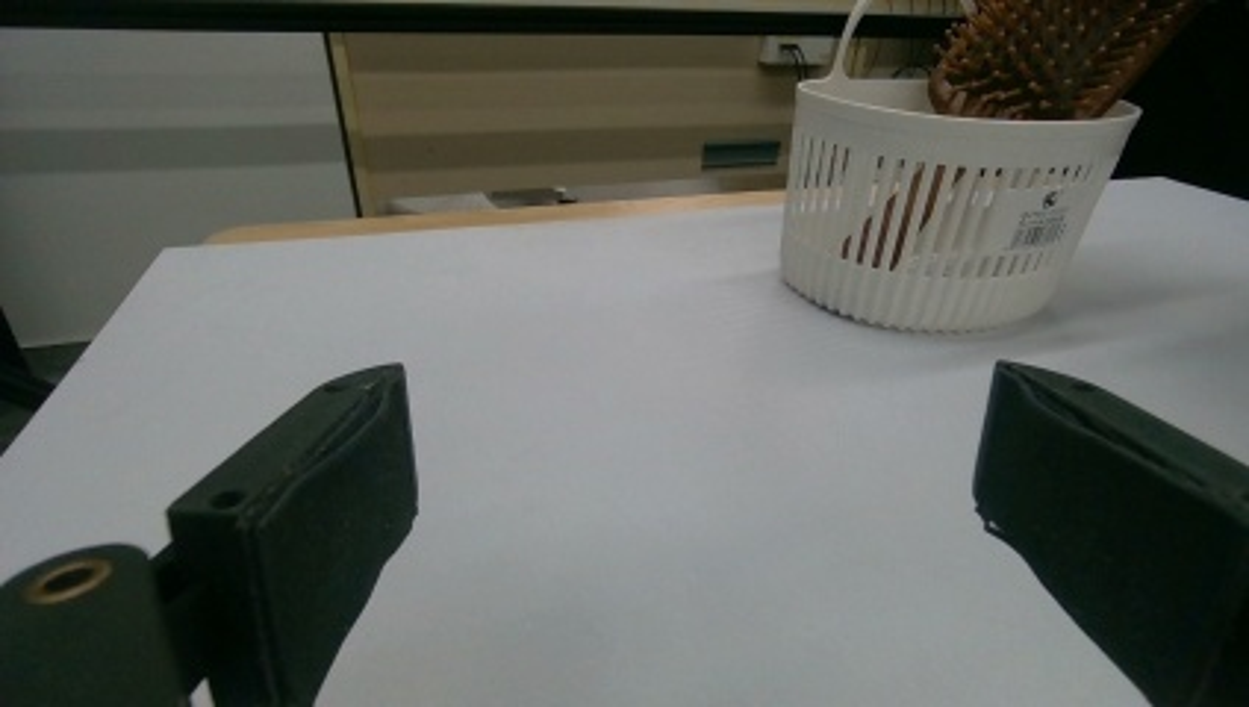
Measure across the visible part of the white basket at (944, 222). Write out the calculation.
Actual span ≈ 14.3 cm
Edges: (794, 134), (1077, 246)
Apparent span = sqrt((1077 - 794)^2 + (246 - 134)^2) = 304 px
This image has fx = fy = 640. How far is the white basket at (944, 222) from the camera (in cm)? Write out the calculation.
Depth = focal length * actual span / apparent span = 640 * 14.3 / 304 = 30.1 cm
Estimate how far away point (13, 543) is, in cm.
18.4
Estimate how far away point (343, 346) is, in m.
0.285
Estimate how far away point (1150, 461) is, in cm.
6.7
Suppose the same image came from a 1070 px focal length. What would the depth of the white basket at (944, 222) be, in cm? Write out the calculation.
Depth = focal length * actual span / apparent span = 1070 * 14.3 / 304 = 50.3 cm
